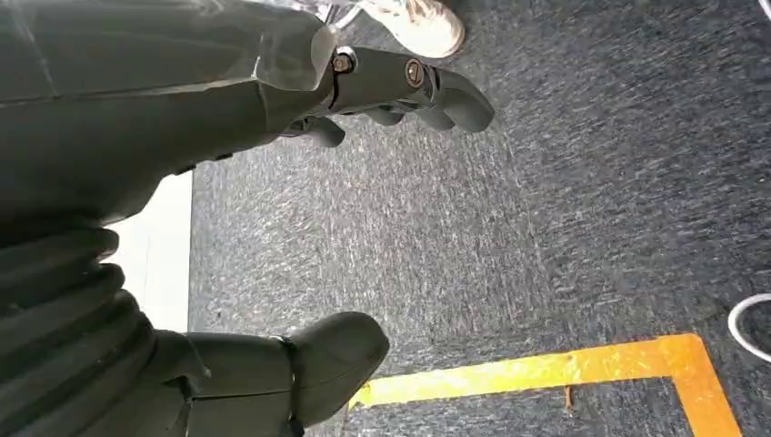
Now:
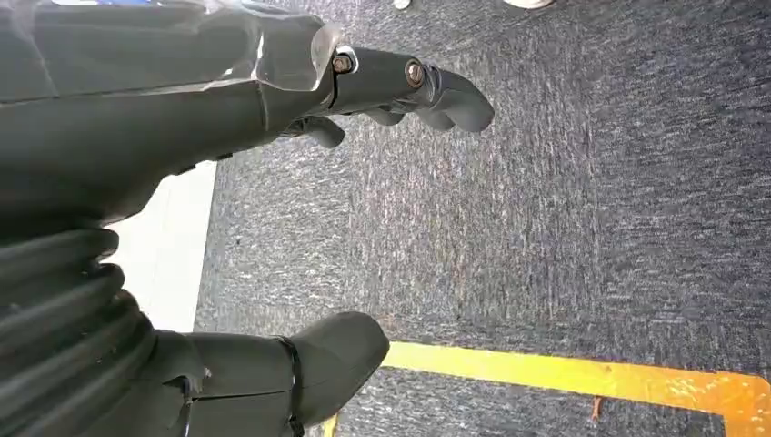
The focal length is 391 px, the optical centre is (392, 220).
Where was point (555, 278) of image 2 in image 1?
[508, 284]
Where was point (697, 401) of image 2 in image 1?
[649, 368]
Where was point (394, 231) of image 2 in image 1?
[361, 273]
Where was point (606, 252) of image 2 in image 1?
[546, 251]
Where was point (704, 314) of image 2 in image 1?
[635, 288]
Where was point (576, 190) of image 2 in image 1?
[510, 202]
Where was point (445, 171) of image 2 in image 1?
[397, 208]
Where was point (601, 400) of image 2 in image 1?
[570, 388]
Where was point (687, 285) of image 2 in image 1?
[617, 265]
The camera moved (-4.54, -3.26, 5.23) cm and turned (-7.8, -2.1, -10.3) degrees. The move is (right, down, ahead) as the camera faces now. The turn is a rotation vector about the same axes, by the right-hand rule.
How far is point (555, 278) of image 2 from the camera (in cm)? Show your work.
Same point in image 1: (508, 284)
Lens distortion: small
Without the rotation = (508, 284) rotated by (7.8, 2.1, 10.3) degrees = (513, 252)
Parallax in x = 513 − 555 = -42 px
Pixels from centre = 513 − 392 = 121 px
Depth = (focal length × move right − pixels from centre × move ahead) ÷ parallax = (391 × (-4.54) − 121 × 5.23) ÷ (-42) = (-1775.14 − 632.83) ÷ (-42) = -2407.97 ÷ (-42) = 57.3 cm
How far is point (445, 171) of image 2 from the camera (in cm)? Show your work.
Same point in image 1: (397, 208)
Lens distortion: small
Without the rotation = (397, 208) rotated by (7.8, 2.1, 10.3) degrees = (418, 157)
Parallax in x = 418 − 445 = -27 px
Pixels from centre = 418 − 392 = 26 px
Depth = (focal length × move right − pixels from centre × move ahead) ÷ parallax = (391 × (-4.54) − 26 × 5.23) ÷ (-27) = (-1775.14 − 135.98) ÷ (-27) = -1911.12 ÷ (-27) = 70.8 cm
